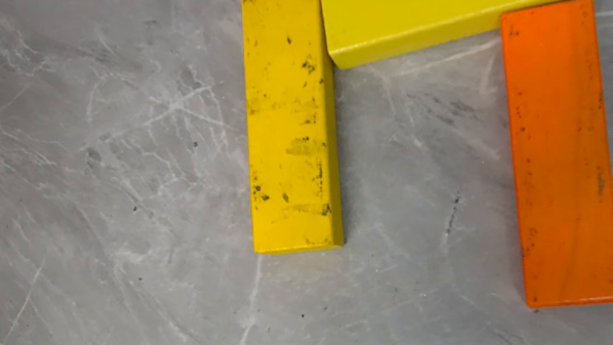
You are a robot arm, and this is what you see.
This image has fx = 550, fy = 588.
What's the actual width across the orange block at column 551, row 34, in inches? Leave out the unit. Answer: 1.1
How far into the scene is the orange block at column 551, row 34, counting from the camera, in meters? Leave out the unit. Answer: 0.176
